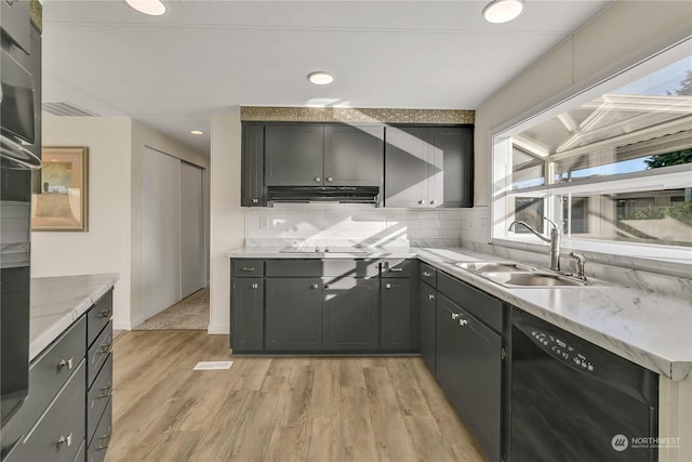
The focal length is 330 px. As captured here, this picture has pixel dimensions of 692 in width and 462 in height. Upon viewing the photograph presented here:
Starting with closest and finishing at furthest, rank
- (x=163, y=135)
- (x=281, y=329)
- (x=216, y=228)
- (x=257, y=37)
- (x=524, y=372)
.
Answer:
1. (x=524, y=372)
2. (x=257, y=37)
3. (x=281, y=329)
4. (x=216, y=228)
5. (x=163, y=135)

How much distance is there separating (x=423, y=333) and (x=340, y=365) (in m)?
0.76

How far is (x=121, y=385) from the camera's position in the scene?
247 cm

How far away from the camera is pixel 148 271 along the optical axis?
4016 millimetres

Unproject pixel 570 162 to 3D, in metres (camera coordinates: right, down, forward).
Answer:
(1.49, -0.45, 2.22)

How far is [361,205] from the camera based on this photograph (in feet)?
11.7

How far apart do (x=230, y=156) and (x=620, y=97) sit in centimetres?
318

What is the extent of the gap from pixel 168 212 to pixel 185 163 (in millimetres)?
921

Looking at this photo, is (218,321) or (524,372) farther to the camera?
(218,321)

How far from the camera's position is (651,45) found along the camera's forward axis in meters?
1.49

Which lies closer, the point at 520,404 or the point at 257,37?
the point at 520,404

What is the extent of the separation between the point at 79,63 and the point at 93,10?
767mm

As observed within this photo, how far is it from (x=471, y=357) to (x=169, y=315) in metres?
3.76

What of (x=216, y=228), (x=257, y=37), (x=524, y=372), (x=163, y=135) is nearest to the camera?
(x=524, y=372)

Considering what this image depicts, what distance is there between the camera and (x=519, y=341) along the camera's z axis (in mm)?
1389

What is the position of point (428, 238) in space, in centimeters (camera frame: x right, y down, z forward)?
(90, 8, 362)

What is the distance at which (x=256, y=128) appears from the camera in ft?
10.7

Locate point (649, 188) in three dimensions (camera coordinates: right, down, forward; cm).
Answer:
(153, -21, 169)

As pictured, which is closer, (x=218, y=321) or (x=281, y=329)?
(x=281, y=329)

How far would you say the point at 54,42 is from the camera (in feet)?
6.66

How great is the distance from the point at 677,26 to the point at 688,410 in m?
1.53

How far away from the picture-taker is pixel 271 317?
297 centimetres

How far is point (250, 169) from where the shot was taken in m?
3.25
